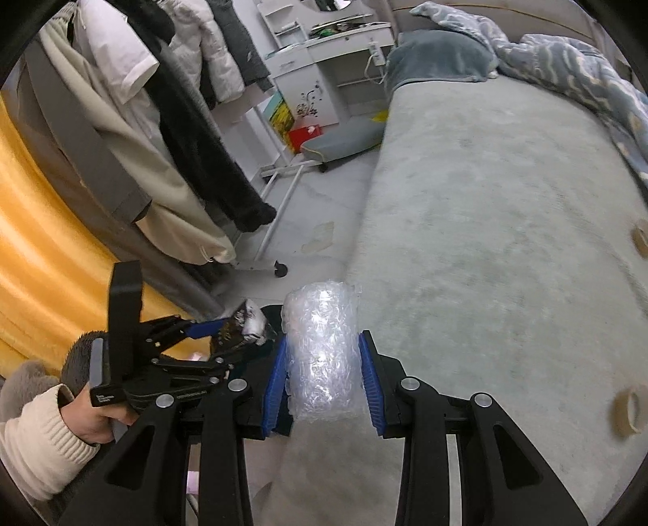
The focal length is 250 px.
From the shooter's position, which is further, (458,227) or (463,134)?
(463,134)

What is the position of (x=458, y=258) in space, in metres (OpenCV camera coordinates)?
(0.127, -0.014, 0.211)

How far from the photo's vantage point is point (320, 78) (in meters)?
1.147

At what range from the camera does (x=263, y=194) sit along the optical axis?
1238mm

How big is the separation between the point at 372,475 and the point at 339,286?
14.2 centimetres

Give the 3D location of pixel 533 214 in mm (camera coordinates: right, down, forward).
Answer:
(234, -65, 197)

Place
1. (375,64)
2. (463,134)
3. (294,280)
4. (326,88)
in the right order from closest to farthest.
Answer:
(463,134), (294,280), (375,64), (326,88)

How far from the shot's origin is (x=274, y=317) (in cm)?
46.3

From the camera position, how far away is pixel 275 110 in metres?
1.256

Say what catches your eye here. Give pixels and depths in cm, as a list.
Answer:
- roll [321, 347]: 10.1 cm

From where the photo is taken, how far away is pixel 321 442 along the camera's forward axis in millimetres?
167

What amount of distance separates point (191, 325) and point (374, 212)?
261 mm

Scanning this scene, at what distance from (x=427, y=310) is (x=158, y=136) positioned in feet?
1.999

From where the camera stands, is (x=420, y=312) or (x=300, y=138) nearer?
(x=420, y=312)

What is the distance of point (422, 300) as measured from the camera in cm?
20.3

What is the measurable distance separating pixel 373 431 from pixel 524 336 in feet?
0.456

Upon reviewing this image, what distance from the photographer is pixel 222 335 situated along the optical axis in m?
0.247

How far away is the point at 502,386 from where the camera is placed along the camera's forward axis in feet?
0.435
